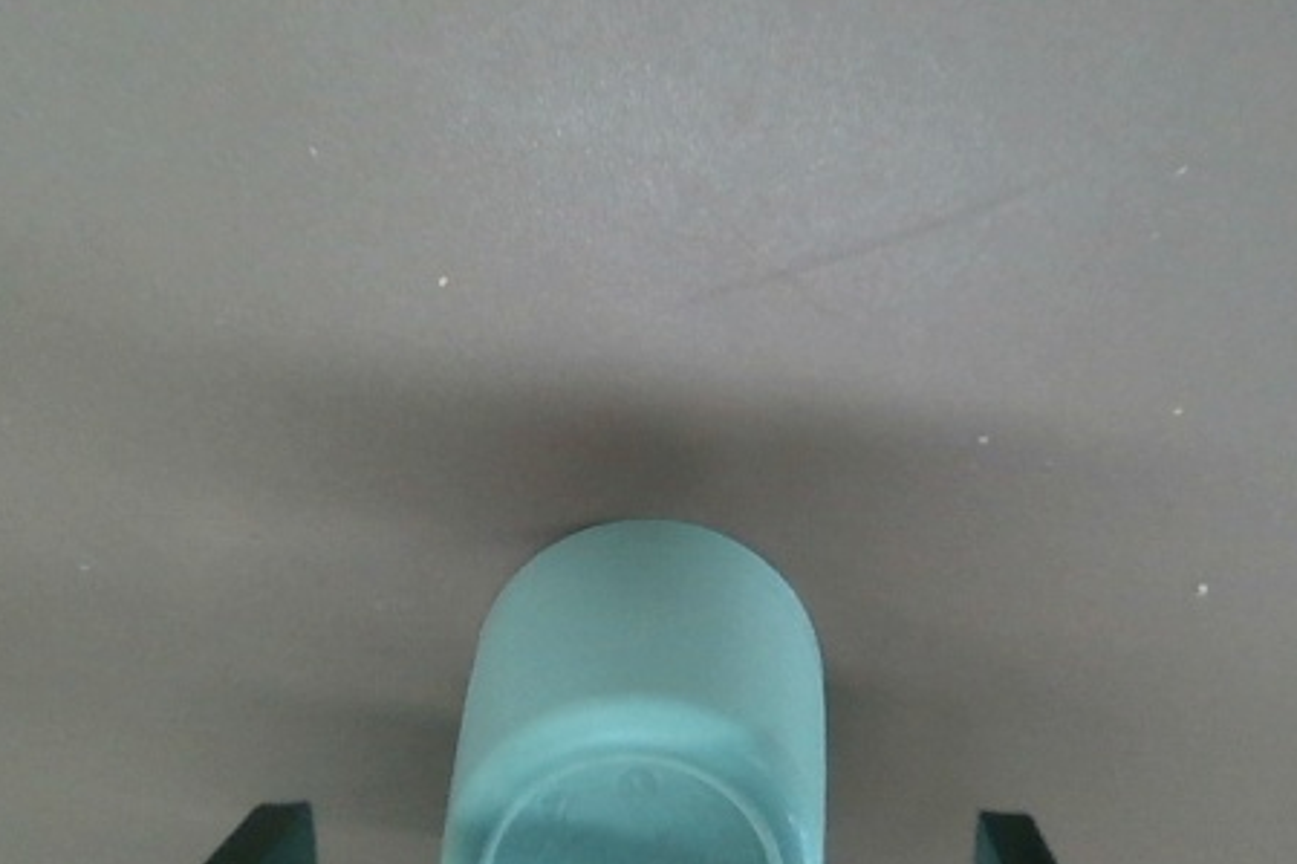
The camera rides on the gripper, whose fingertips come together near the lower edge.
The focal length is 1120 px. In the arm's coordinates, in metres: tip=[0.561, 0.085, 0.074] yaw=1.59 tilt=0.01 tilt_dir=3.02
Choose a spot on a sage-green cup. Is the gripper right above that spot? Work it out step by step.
Sage-green cup: at (634, 819)
Spot straight below the gripper: (655, 839)
Error right in the picture ≈ -0.003 m
Error up in the picture ≈ 0.004 m
Picture right, in the arm's axes = (cos(yaw), sin(yaw)) = (cos(1.59), sin(1.59)) = (-0.019, 1.000)
Picture up, in the arm's axes = (-sin(yaw), cos(yaw)) = (-1.000, -0.019)
Move = error right × picture right + error up × picture up = -0.003 × (-0.019, 1.000) + 0.004 × (-1.000, -0.019) = (-0.004, -0.003) m
Goal = tip + move = (0.561, 0.085) + (-0.004, -0.003) = (0.557, 0.082) m
Distance to move = √((-0.004)² + (-0.003)²) = 0.005 m
Lined up (within 0.02 m)? 0.005 < 0.02, so yes
